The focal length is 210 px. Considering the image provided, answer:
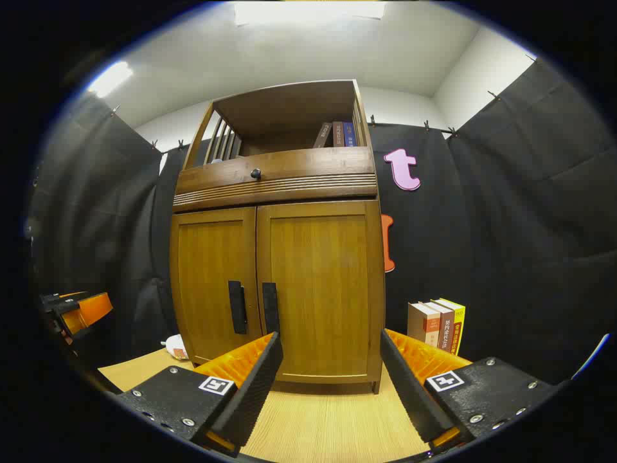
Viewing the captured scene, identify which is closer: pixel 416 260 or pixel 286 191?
pixel 286 191

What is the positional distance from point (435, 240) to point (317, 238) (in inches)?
30.23

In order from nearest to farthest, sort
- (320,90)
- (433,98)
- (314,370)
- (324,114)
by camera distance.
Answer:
(314,370)
(320,90)
(324,114)
(433,98)

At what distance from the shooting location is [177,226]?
0.494 metres

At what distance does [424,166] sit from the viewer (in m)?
0.979

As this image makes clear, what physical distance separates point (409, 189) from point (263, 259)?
87.8cm

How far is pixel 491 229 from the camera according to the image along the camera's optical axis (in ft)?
2.312

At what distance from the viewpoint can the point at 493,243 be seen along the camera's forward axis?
68.9 cm

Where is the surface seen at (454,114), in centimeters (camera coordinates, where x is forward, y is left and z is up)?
(135.8, -142.3, 138.7)

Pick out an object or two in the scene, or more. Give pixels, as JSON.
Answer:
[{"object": "tabletop", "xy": [326, 418]}]

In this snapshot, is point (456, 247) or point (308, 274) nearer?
point (308, 274)

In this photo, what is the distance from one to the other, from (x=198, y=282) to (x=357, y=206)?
44.3 cm

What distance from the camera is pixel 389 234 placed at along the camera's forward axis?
37.02 inches

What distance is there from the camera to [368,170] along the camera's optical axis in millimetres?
448

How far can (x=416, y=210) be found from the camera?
3.083ft

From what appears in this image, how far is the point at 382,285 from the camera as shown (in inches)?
15.23

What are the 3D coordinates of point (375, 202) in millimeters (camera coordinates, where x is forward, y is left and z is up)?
(418, -142, 71)

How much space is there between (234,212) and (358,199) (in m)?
0.292
